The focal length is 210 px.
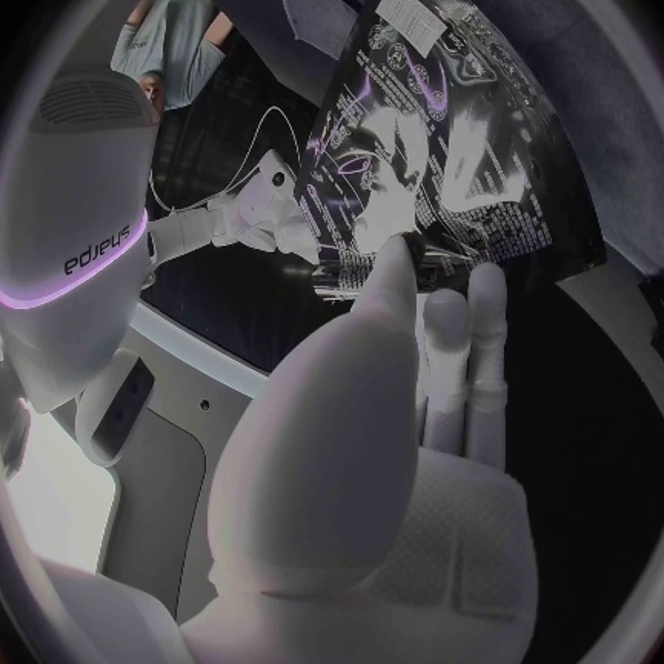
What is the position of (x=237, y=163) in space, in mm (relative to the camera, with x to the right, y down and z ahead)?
(-580, -810, 1035)

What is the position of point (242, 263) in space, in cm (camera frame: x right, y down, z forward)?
(-67.3, -40.8, 144.7)

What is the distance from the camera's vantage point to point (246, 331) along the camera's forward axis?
166.7 cm

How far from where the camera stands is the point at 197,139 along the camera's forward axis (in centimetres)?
98.8

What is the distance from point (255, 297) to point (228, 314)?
282 mm

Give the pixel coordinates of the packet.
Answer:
(454, 151)

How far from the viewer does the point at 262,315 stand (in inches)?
63.72

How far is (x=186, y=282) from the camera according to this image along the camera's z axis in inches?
57.59

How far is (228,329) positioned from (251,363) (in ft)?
1.028

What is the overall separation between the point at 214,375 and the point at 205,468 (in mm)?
589

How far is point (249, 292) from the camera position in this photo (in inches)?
60.59

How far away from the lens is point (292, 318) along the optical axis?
163.3 cm

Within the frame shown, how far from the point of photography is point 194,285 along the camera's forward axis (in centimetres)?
148.1

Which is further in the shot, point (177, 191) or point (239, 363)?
point (239, 363)

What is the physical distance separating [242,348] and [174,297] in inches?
27.78

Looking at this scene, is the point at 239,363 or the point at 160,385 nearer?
the point at 160,385

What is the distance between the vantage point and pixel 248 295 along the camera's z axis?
1.548m
